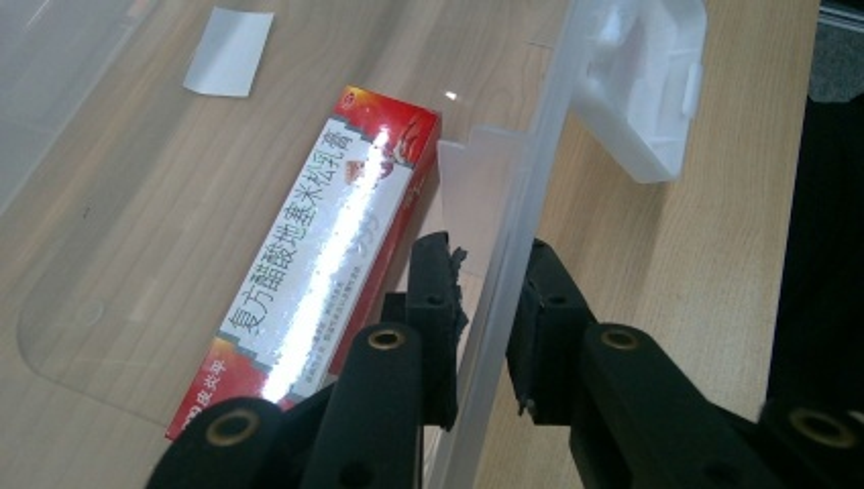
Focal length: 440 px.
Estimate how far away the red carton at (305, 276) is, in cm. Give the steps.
Physical size ≈ 4.7 cm
Opposite edges: (260, 253), (370, 310)
Size in pixels = sqrt((370 - 260)^2 + (310 - 253)^2) = 124 px
Distance = focal length * physical size / size in pixels = 440 * 4.7 / 124 = 16.7 cm
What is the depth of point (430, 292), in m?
0.083
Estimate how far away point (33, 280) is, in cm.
18.1
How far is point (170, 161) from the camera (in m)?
0.197
